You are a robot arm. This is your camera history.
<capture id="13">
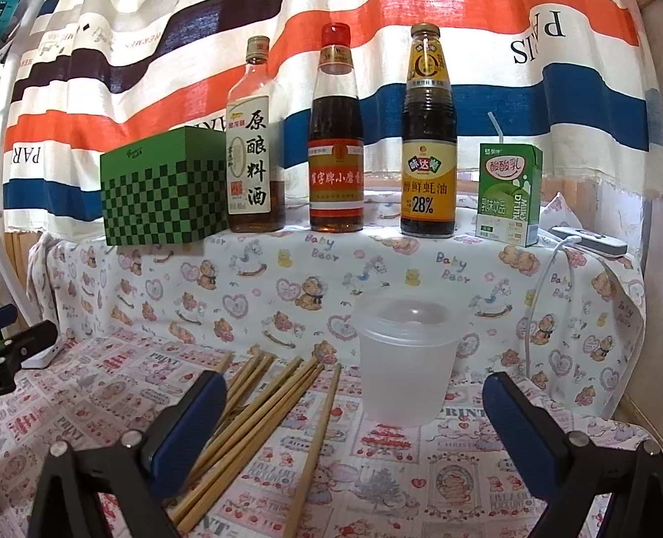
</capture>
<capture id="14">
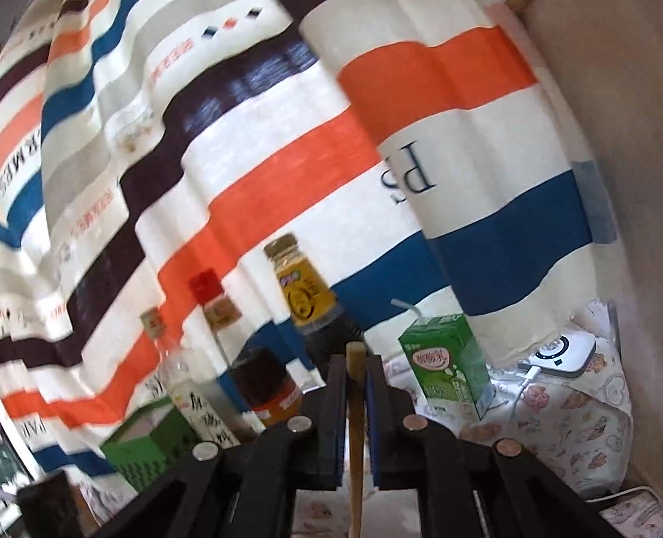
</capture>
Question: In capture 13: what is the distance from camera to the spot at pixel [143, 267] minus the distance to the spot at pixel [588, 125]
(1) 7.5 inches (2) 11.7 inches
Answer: (1) 7.5 inches

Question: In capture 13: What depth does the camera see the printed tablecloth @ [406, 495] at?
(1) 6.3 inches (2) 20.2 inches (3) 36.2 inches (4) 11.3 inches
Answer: (1) 6.3 inches

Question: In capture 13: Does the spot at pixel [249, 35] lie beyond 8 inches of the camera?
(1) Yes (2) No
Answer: (1) Yes

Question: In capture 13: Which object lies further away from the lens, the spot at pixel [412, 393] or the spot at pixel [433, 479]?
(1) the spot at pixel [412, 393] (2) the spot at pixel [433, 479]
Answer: (1) the spot at pixel [412, 393]

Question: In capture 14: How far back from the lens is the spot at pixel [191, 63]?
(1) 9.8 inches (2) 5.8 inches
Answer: (1) 9.8 inches

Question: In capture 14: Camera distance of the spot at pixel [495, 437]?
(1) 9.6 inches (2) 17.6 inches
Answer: (1) 9.6 inches

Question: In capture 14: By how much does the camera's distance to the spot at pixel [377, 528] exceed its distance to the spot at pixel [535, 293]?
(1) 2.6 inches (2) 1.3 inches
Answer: (1) 2.6 inches

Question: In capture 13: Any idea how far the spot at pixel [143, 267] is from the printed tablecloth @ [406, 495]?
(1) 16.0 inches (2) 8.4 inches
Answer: (1) 16.0 inches

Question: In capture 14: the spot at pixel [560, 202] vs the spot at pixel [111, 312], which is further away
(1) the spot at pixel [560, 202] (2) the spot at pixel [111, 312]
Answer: (2) the spot at pixel [111, 312]

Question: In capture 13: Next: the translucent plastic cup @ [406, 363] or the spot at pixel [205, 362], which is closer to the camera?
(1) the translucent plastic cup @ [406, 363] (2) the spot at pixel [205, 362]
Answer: (1) the translucent plastic cup @ [406, 363]

